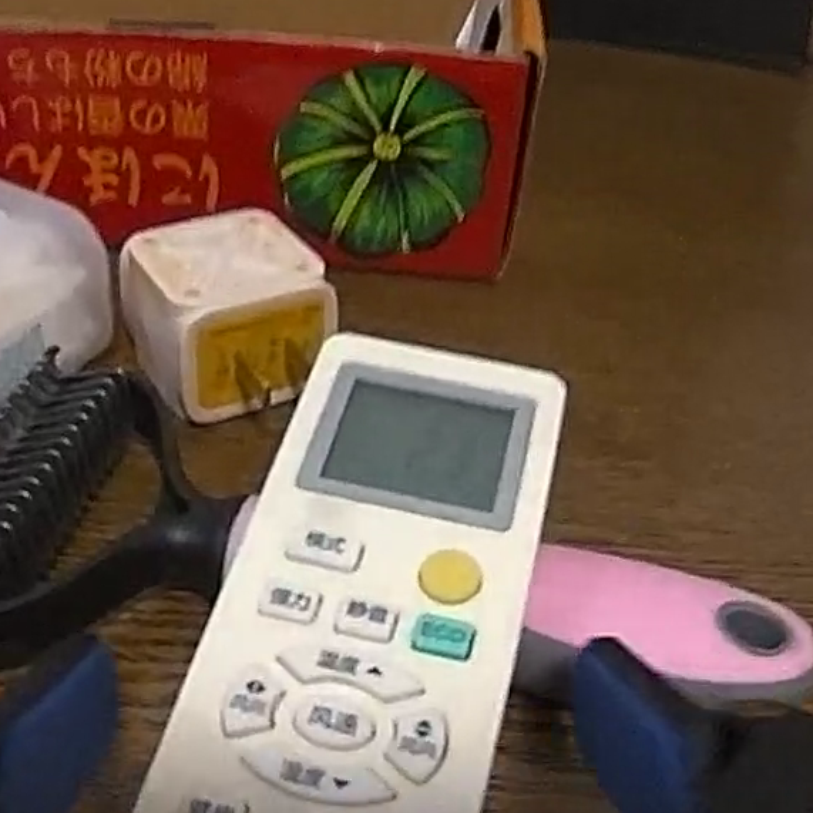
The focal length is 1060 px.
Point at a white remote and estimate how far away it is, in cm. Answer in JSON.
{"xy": [318, 775], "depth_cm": 14.3}
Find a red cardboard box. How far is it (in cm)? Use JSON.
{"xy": [144, 61], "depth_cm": 27.6}
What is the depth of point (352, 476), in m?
0.18
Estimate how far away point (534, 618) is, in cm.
17.9
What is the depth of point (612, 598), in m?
0.18
